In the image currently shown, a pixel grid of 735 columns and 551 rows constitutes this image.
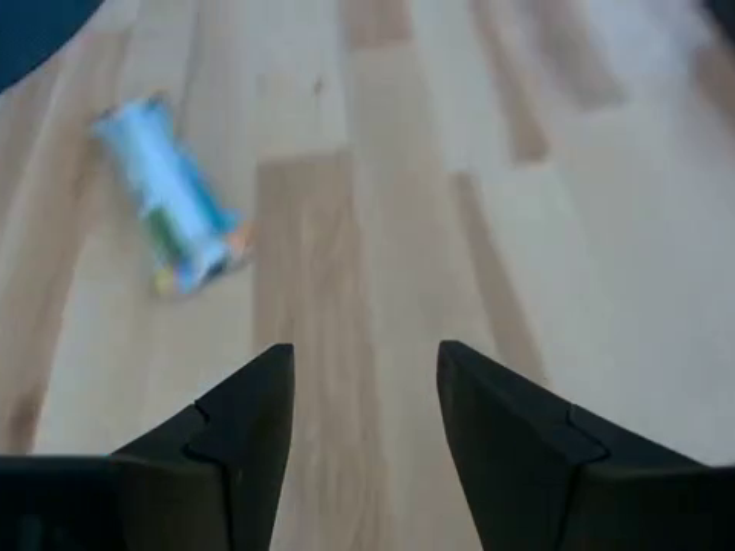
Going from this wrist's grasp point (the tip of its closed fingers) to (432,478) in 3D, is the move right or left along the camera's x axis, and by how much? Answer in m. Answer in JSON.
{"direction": "right", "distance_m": 0.021}

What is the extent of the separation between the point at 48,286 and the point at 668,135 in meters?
0.29

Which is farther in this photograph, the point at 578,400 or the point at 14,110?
the point at 14,110

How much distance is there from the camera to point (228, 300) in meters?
0.20

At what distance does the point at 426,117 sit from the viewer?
0.815 feet

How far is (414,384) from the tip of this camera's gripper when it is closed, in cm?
7.4

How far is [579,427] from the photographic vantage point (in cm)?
7.0

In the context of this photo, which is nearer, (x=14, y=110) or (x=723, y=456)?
(x=723, y=456)

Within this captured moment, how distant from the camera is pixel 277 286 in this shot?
8.07 inches

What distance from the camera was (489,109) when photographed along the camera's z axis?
246 mm

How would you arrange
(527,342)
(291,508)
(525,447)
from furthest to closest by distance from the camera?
(527,342)
(291,508)
(525,447)

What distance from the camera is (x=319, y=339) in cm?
19.1

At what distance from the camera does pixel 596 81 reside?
0.25 meters

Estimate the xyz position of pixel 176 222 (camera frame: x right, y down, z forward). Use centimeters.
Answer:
(-8.3, -2.3, 20.9)

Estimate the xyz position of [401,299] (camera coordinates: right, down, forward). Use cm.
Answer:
(1.3, 0.9, 19.7)

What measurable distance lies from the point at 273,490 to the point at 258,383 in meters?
0.02

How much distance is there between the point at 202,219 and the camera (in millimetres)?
211

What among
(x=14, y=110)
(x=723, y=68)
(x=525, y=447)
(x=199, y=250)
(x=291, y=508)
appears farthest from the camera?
(x=14, y=110)

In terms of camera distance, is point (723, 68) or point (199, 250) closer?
point (199, 250)

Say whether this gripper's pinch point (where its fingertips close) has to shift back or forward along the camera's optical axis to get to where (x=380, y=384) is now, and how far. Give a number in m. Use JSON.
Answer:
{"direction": "forward", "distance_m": 0.070}

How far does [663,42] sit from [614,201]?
10.7cm

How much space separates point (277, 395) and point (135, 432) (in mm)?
124

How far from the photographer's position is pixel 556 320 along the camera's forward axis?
18.8 cm

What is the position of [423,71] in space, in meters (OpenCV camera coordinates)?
(0.029, -0.108, 0.266)

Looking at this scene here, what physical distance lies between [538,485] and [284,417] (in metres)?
0.04

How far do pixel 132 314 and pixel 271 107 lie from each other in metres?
0.13

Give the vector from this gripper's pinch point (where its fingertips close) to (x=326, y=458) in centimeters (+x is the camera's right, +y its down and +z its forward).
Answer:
(-1.4, 4.2, 5.8)
